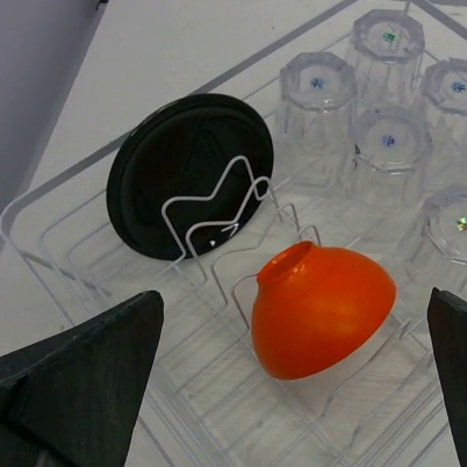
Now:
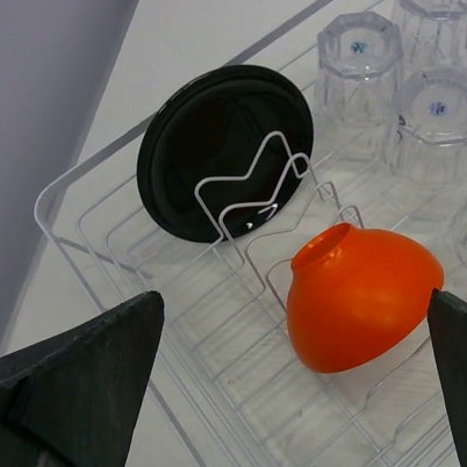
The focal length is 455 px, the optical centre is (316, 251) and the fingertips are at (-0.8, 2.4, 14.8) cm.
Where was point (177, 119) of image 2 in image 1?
[148, 141]
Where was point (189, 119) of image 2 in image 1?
[159, 141]
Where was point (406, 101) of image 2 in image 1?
[360, 133]
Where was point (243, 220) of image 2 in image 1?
[207, 238]
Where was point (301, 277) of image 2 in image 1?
[266, 290]
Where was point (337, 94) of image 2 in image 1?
[297, 124]
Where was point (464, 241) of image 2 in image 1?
[412, 258]
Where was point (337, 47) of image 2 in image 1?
[297, 81]
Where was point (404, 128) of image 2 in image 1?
[360, 157]
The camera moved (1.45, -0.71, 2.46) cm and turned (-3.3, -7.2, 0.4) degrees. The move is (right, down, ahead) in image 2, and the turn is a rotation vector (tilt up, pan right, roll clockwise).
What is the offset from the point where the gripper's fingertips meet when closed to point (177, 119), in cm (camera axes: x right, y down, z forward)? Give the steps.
Match in image 1: (148, 141)
Lens distortion: small
With the camera's turn undone = (148, 141) rotated by (3.3, 7.2, -0.4) degrees = (208, 118)
Parallax in x = 208 − 177 = 31 px
Pixels from centre = 208 − 316 = -108 px
Depth = (focal length × move right − pixels from centre × move ahead) / parallax = (455 × 1.45 − (-108) × 2.46) / 31 = (659.75 − (-265.68)) / 31 = 925.43 / 31 = 29.9 cm
Right of the camera = (x − centre x) × depth / focal length = (177 − 316) × 29.9 / 455 = -9.1 cm
Down from the camera = (y − centre y) × depth / focal length = (119 − 251) × 29.9 / 455 = -8.7 cm
Offset = (right, down, depth) − fingertips = (-9.1, -8.7, 29.9) − (-0.8, 2.4, 14.8) = (-8.3, -11.1, 15.1) cm
Between the fingers? no
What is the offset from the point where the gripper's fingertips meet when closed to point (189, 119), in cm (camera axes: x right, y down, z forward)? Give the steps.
Match in image 1: (159, 141)
Lens distortion: small
With the camera's turn undone = (159, 141) rotated by (3.3, 7.2, -0.4) degrees = (218, 118)
Parallax in x = 218 − 189 = 29 px
Pixels from centre = 218 − 316 = -98 px
Depth = (focal length × move right − pixels from centre × move ahead) / parallax = (455 × 1.45 − (-98) × 2.46) / 29 = (659.75 − (-241.08)) / 29 = 900.83 / 29 = 31.1 cm
Right of the camera = (x − centre x) × depth / focal length = (189 − 316) × 31.1 / 455 = -8.7 cm
Down from the camera = (y − centre y) × depth / focal length = (119 − 251) × 31.1 / 455 = -9.0 cm
Offset = (right, down, depth) − fingertips = (-8.7, -9.0, 31.1) − (-0.8, 2.4, 14.8) = (-7.9, -11.4, 16.3) cm
Between the fingers? no
